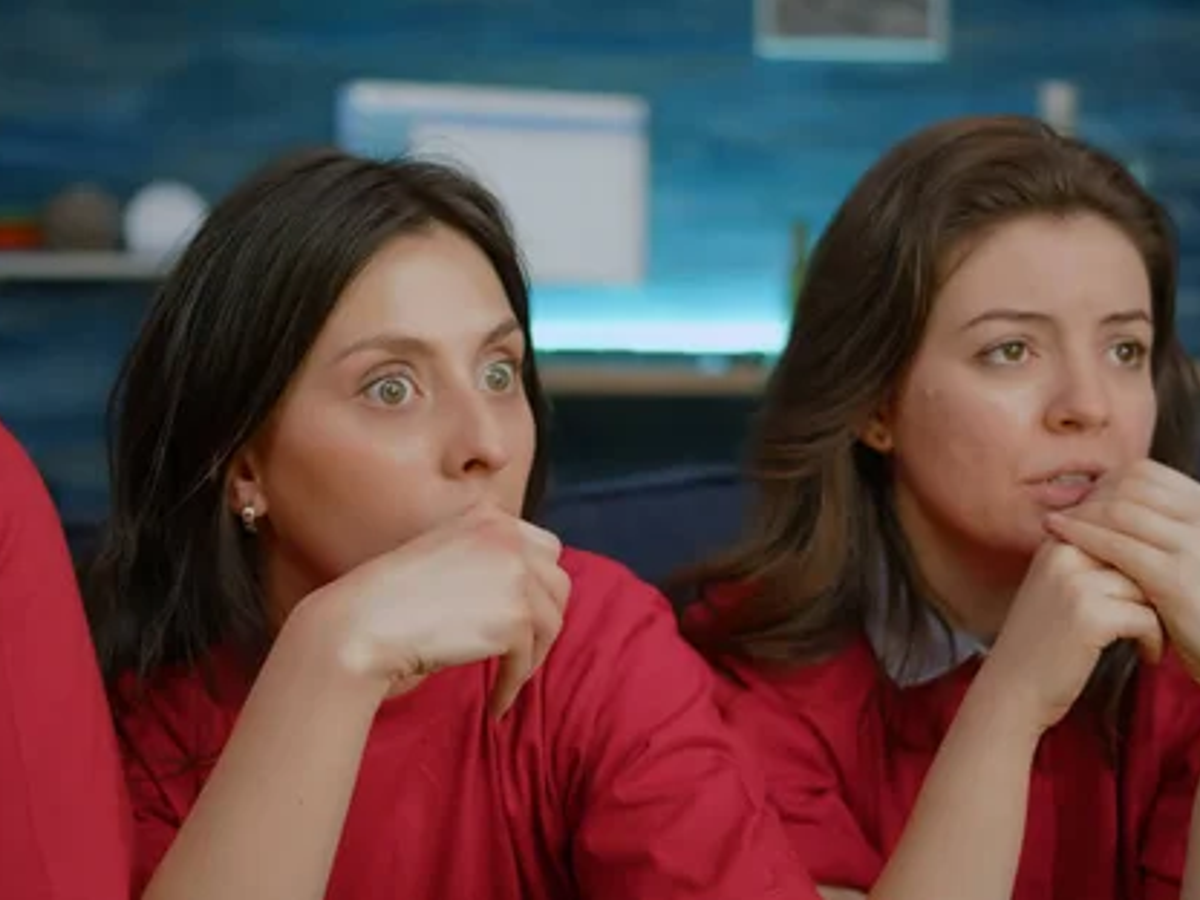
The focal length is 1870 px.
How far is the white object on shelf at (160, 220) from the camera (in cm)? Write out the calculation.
Opposite edges: (123, 214), (207, 214)
Actual span ≈ 22.6 cm
Span in the image = 207 - 123 = 84 px
Distance from the camera = focal length · actual span / span in the image = 1870 · 22.6 / 84 = 503.1 cm
